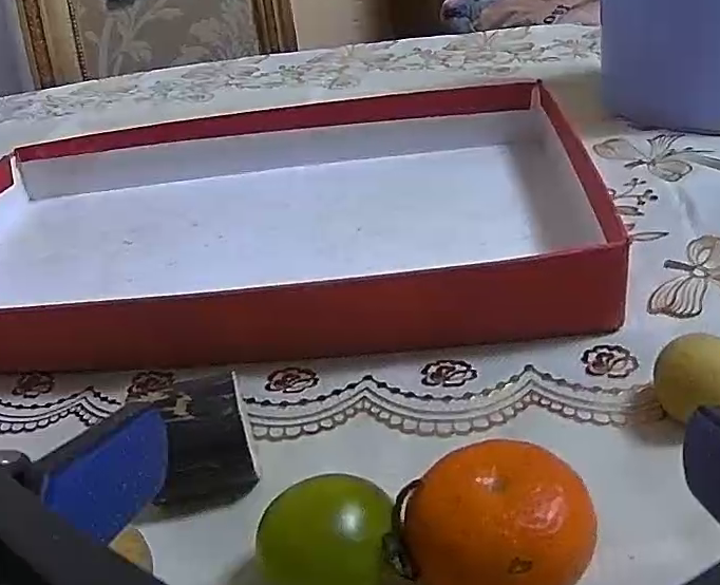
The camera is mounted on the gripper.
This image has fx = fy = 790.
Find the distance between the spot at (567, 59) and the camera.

585 millimeters

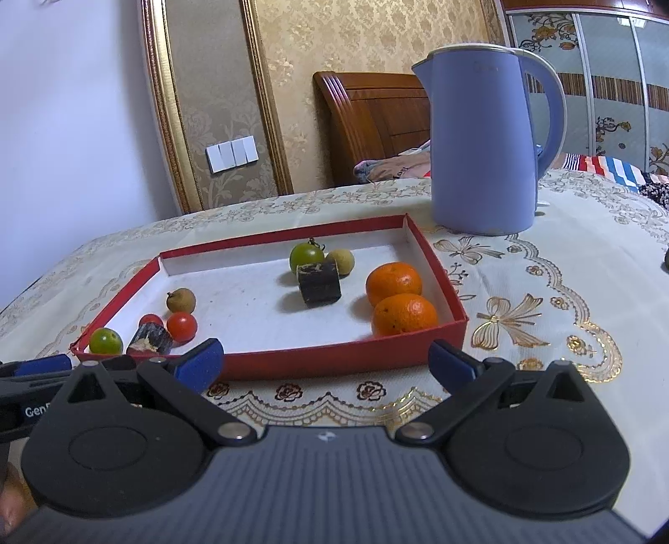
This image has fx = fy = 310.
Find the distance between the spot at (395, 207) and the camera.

479 millimeters

